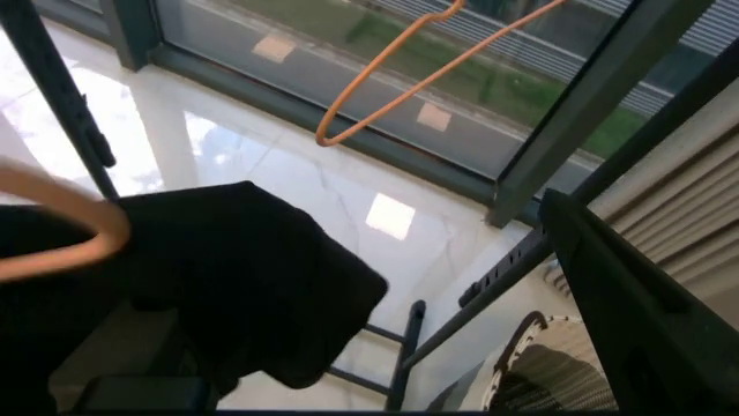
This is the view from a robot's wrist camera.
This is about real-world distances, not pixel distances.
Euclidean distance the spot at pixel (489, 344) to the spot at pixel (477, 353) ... 0.049 meters.
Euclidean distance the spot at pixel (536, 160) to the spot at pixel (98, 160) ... 1.098 meters.
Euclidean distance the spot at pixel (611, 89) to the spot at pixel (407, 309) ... 0.795 meters.
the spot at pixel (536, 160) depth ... 1.128 meters.
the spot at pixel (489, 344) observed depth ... 1.111 meters.
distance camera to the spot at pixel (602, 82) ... 0.915 meters.
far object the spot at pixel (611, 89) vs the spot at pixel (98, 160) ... The spot at pixel (611, 89).
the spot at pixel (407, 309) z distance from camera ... 1.118 meters.
